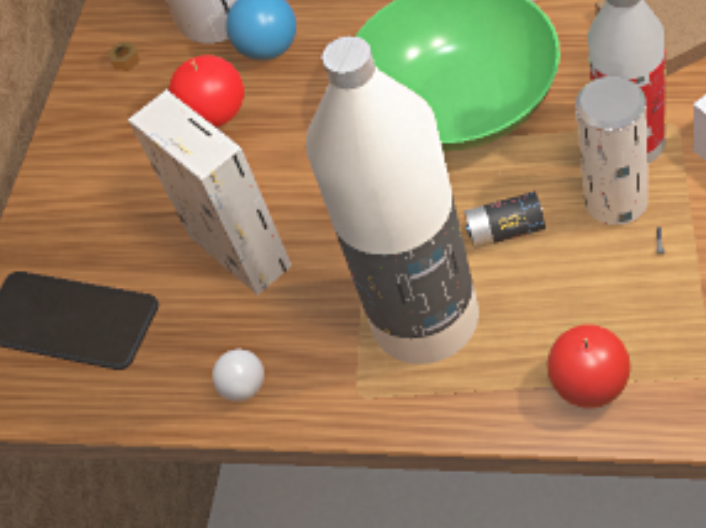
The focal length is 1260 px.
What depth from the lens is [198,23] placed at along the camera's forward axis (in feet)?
3.992

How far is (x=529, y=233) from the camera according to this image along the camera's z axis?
1.032 m

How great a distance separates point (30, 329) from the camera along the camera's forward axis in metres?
1.085

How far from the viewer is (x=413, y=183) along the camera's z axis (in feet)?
2.691

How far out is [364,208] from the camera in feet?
2.723

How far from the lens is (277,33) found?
117.2cm

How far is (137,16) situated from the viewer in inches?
50.76

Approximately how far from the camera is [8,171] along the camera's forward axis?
1260 mm
